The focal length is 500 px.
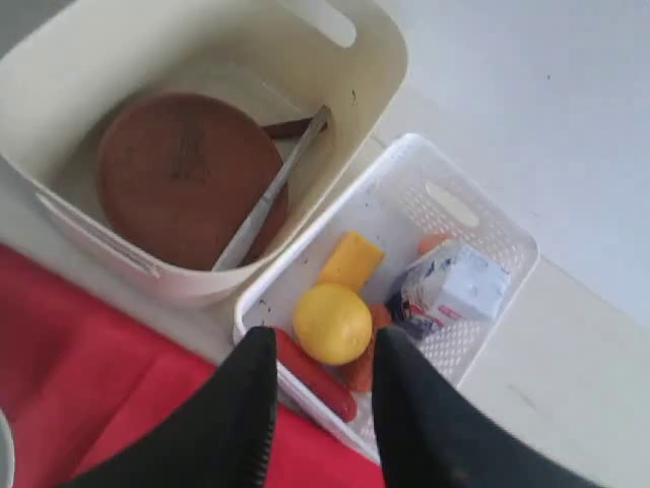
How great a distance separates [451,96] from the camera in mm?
406

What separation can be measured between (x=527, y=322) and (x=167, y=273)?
0.352m

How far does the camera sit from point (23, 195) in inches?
14.84

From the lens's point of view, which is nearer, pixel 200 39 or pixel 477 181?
pixel 200 39

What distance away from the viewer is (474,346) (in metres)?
0.350

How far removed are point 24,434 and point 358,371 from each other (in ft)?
0.738

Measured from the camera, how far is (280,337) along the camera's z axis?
37.3 centimetres

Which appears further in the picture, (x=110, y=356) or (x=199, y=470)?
(x=110, y=356)

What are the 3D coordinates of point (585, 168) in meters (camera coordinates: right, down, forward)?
(0.203, -0.043, 0.391)

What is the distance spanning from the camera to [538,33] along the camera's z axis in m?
0.327

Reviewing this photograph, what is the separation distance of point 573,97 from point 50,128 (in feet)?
1.149

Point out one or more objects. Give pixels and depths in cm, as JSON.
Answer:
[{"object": "brown plate", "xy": [188, 178], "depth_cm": 39.3}, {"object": "lemon", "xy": [333, 323], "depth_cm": 35.1}, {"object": "silver knife", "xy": [269, 199], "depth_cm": 40.5}]

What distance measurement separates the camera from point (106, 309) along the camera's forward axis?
355 mm

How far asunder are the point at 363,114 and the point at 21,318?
0.940 feet

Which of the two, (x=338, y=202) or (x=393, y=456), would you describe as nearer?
(x=393, y=456)

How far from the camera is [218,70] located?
1.509 feet

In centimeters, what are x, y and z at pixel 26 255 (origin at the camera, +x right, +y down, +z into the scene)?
(-21.2, 2.2, 36.2)

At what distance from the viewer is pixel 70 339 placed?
343 mm
